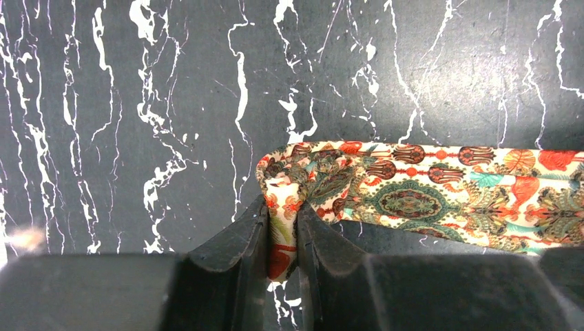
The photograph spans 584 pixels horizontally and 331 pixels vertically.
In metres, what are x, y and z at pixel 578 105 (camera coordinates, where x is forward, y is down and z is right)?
(0.150, -0.032, 0.148)

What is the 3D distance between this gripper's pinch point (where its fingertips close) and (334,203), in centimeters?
4.2

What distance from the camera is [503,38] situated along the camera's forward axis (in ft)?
0.515

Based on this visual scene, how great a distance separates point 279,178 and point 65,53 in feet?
0.927

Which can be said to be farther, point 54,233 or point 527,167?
point 54,233

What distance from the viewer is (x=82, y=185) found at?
0.976ft

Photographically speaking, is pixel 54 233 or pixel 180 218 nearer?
pixel 180 218

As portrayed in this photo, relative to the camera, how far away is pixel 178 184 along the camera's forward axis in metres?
0.252

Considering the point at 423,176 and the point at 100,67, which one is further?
the point at 100,67

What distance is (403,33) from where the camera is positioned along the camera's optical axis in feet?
0.571

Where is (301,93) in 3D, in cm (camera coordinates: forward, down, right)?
(20.2, -5.1, 1.0)

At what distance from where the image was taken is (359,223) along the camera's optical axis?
199mm

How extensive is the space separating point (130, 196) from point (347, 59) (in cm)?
22.4

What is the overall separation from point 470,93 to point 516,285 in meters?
0.165

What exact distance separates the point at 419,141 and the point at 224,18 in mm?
159

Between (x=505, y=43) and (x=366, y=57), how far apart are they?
0.072 metres

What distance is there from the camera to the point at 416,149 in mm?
175

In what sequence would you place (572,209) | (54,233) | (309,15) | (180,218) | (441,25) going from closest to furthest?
(572,209)
(441,25)
(309,15)
(180,218)
(54,233)

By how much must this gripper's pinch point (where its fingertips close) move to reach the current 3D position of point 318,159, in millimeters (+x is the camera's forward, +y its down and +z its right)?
(16, -22, 20)

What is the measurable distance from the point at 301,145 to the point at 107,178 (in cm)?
21.2

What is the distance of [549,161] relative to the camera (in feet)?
0.492

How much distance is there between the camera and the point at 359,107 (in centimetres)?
18.9

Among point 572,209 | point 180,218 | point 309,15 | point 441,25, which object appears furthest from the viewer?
point 180,218

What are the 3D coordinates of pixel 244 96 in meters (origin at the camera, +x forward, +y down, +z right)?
(0.218, -0.053, -0.031)

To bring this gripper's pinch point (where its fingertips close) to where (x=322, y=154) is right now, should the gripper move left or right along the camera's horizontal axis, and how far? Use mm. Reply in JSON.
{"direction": "right", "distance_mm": 23}

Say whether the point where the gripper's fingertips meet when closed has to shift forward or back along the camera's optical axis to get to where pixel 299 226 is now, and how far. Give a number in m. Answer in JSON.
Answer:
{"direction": "back", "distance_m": 0.037}

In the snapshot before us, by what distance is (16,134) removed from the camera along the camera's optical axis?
32.7 centimetres
